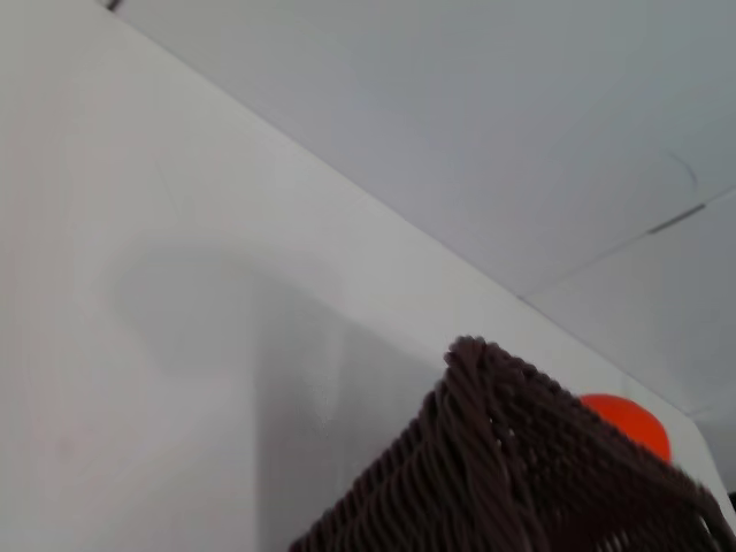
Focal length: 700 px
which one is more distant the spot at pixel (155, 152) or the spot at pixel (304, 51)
That would be the spot at pixel (304, 51).
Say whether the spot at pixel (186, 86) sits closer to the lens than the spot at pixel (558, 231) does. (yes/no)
yes
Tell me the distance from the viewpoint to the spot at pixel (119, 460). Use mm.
It's about 246 millimetres away.
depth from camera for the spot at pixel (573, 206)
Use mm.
The camera is 521 millimetres from the spot at pixel (573, 206).
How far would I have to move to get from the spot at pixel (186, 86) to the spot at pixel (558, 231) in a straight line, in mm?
299 millimetres
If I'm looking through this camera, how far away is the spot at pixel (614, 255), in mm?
Roughly 573 millimetres from the viewpoint.
